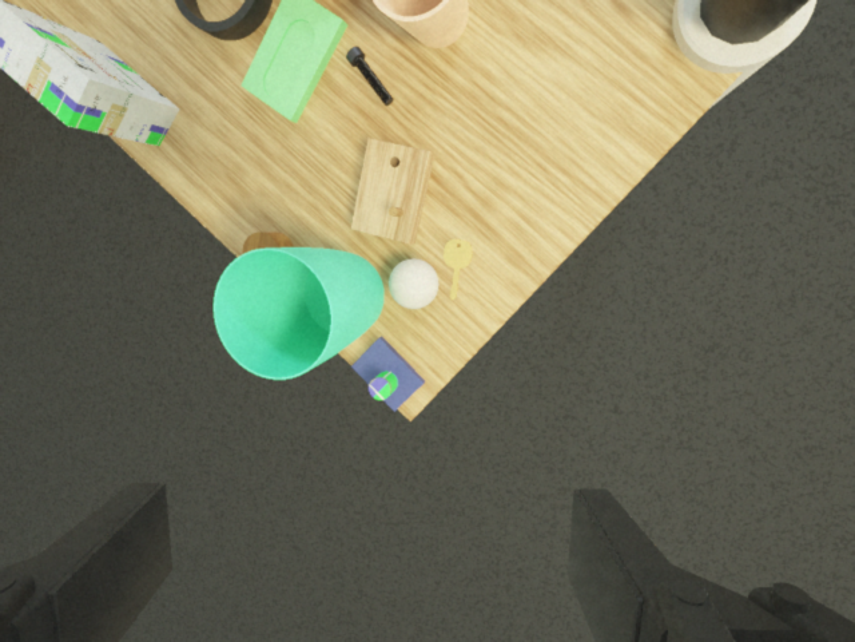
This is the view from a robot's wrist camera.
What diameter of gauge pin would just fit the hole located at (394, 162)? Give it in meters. approximately 0.009 m
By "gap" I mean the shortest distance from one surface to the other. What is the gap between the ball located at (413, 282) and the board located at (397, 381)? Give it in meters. approximately 0.045 m
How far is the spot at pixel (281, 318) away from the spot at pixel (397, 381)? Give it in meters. approximately 0.123 m
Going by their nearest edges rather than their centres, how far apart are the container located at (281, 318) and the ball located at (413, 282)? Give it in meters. approximately 0.012 m
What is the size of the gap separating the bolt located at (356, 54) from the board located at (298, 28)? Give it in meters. approximately 0.018 m
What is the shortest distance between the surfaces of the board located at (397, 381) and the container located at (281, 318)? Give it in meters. approximately 0.013 m
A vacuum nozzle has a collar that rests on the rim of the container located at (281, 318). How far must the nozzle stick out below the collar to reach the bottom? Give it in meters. approximately 0.128 m
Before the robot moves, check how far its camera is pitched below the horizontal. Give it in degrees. approximately 73°
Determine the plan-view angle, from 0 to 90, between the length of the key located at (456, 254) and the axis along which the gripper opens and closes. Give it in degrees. approximately 85°
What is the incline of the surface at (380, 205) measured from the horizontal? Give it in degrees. approximately 0°
